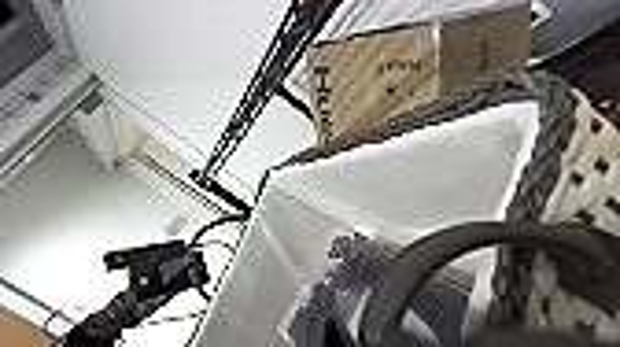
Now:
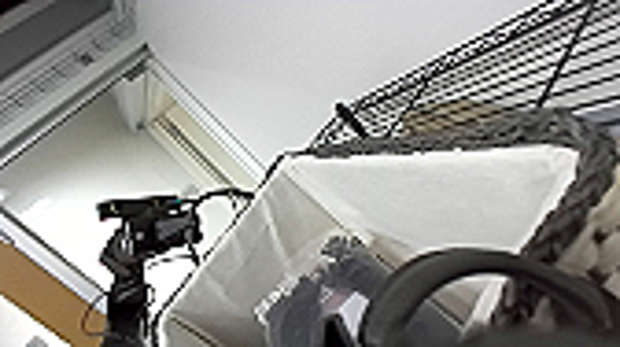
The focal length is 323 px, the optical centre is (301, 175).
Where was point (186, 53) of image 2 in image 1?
[129, 71]
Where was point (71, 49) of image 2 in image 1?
[18, 89]
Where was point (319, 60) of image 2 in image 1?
[238, 39]
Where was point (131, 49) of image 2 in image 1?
[79, 81]
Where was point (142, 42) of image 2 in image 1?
[89, 72]
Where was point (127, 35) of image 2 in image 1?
[73, 67]
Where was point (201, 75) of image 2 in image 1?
[149, 91]
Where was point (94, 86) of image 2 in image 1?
[47, 123]
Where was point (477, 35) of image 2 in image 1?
out of view
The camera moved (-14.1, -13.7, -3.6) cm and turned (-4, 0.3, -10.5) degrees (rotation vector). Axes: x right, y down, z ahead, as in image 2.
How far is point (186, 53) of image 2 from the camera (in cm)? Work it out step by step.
In image 1: (129, 71)
Lens distortion: small
Without the rotation = (129, 71) rotated by (4, -0.3, 10.5) degrees = (146, 14)
Parallax in x = 146 - 186 = -40 px
Pixels from centre = 146 - 301 = -155 px
Depth = (focal length · move right - pixels from centre · move ahead) / parallax = (323 · (-14.1) - (-155) · (-3.6)) / (-40) = (-4554.3 - 558) / (-40) = -5112.3 / (-40) = 127.8 cm
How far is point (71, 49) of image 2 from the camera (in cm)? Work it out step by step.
In image 1: (18, 89)
Lens distortion: small
Without the rotation = (18, 89) rotated by (4, -0.3, 10.5) degrees = (30, 12)
Parallax in x = 30 - 71 = -41 px
Pixels from centre = 30 - 301 = -271 px
Depth = (focal length · move right - pixels from centre · move ahead) / parallax = (323 · (-14.1) - (-271) · (-3.6)) / (-41) = (-4554.3 - 975.6) / (-41) = -5529.9 / (-41) = 134.9 cm
